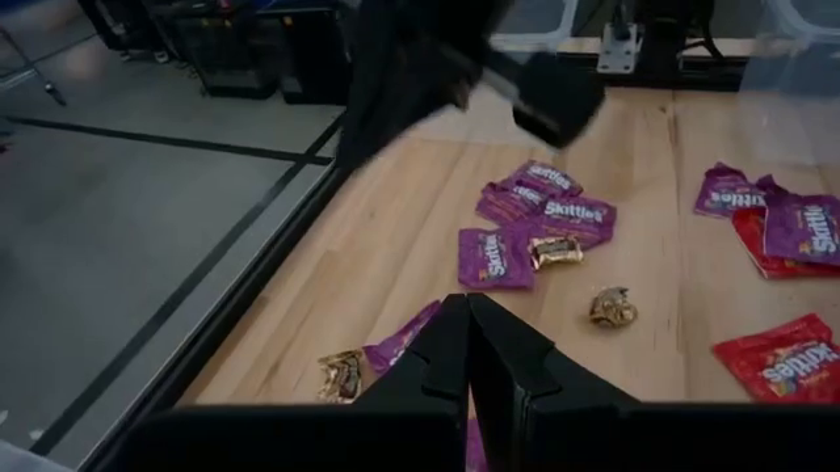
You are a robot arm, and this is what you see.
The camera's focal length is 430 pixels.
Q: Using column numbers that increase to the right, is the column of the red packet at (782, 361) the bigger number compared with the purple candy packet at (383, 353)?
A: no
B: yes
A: B: yes
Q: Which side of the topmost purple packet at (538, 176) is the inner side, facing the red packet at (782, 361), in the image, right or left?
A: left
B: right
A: B: right
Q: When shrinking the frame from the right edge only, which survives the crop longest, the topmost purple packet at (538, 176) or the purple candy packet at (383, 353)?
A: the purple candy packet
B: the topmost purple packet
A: A: the purple candy packet
